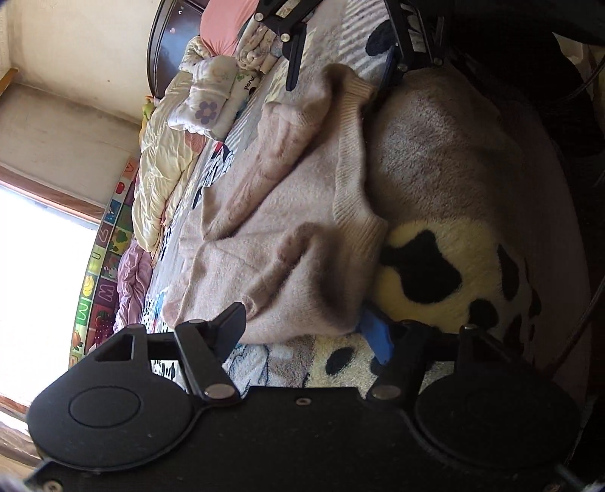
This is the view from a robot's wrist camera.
The spot at pixel column 385, row 228 appears at a camera distance of 136 mm.
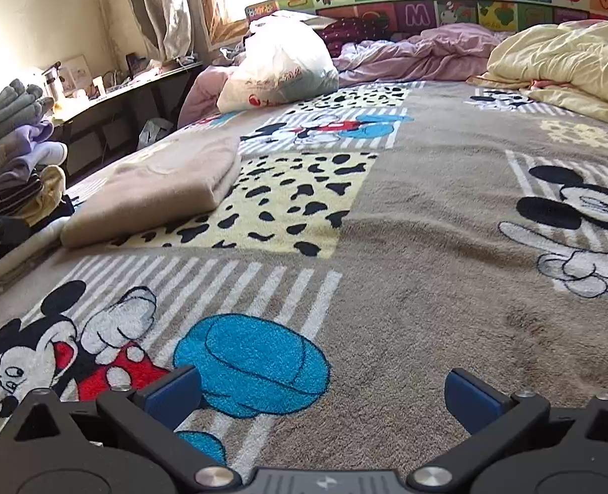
The spot at pixel column 94, row 47 appears at a camera distance of 1709 mm.
